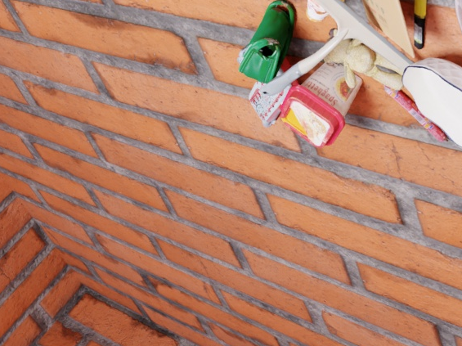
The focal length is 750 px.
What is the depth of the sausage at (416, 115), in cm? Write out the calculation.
Opposite edges: (386, 85), (446, 140)
Physical span ≈ 14.2 cm
Apparent span = sqrt((446 - 386)^2 + (140 - 85)^2) = 81 px
Depth = focal length * physical span / apparent span = 750 * 14.2 / 81 = 131.5 cm
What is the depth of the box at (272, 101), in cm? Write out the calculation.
Opposite edges: (288, 60), (262, 124)
Physical span ≈ 13.5 cm
Apparent span = sqrt((288 - 262)^2 + (124 - 60)^2) = 69 px
Depth = focal length * physical span / apparent span = 750 * 13.5 / 69 = 146.7 cm
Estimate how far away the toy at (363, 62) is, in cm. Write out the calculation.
Opposite edges: (336, 46), (399, 91)
Physical span ≈ 13.0 cm
Apparent span = sqrt((399 - 336)^2 + (91 - 46)^2) = 77 px
Depth = focal length * physical span / apparent span = 750 * 13.0 / 77 = 126.6 cm
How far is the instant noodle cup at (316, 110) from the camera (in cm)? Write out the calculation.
Opposite edges: (342, 65), (299, 137)
Physical span ≈ 15.0 cm
Apparent span = sqrt((342 - 299)^2 + (137 - 65)^2) = 84 px
Depth = focal length * physical span / apparent span = 750 * 15.0 / 84 = 133.9 cm
